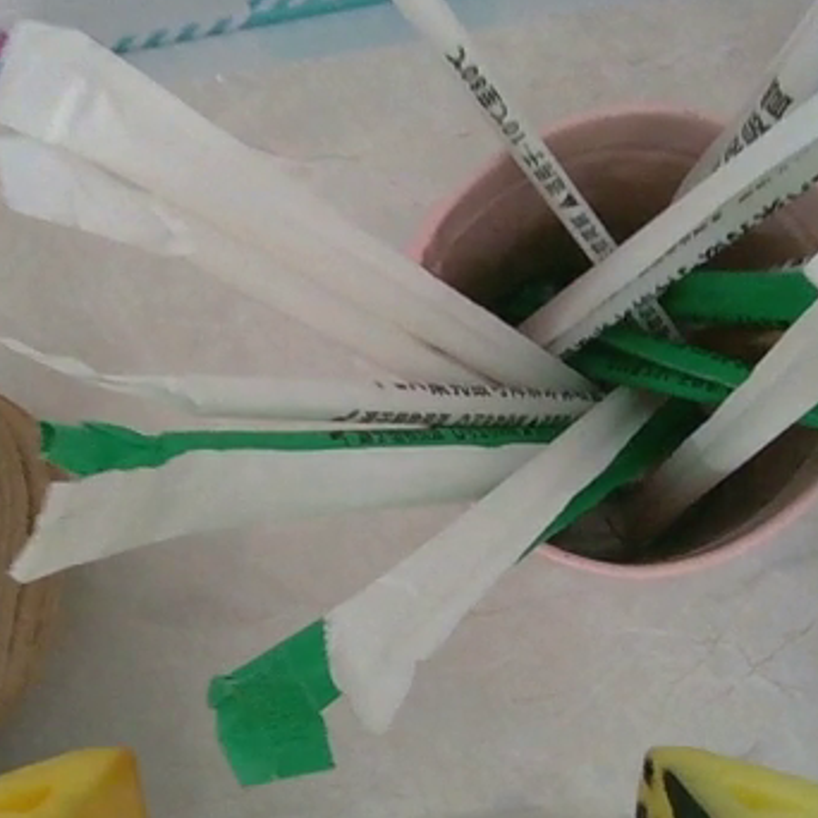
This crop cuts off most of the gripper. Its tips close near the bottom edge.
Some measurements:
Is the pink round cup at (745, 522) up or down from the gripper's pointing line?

Down

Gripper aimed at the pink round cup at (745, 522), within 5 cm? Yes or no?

No

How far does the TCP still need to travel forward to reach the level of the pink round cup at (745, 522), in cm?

10 cm

